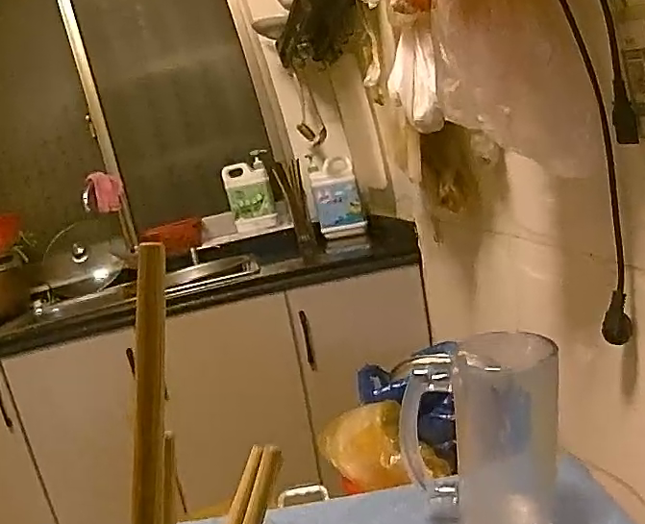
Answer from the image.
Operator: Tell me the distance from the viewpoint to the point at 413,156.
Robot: 95.6 centimeters
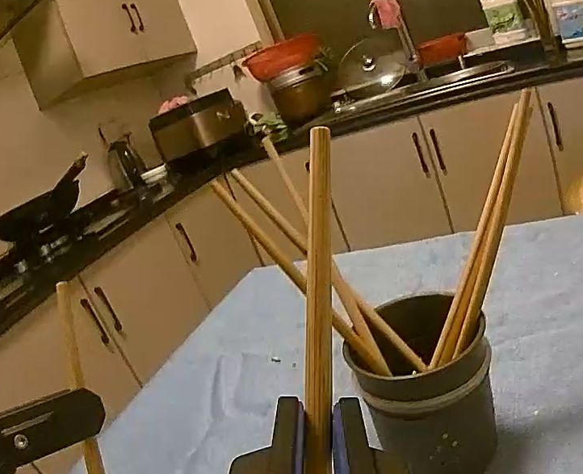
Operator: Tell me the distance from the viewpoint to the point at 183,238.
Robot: 151.2 centimeters
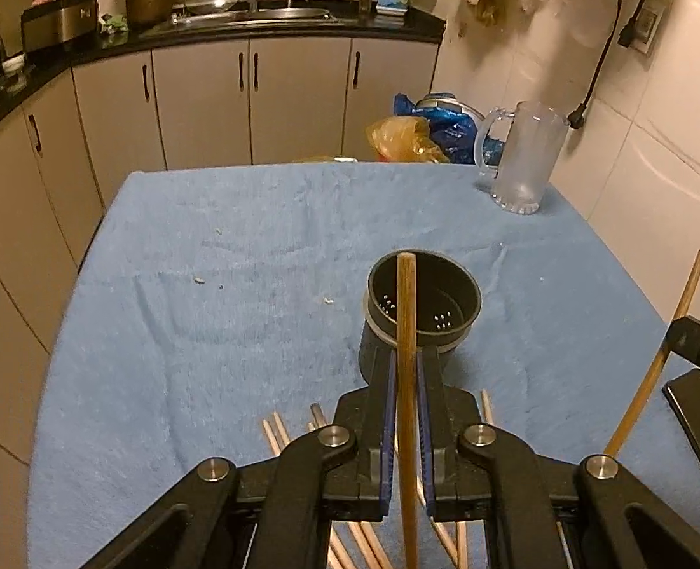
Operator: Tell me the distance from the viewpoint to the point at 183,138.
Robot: 135.3 centimeters
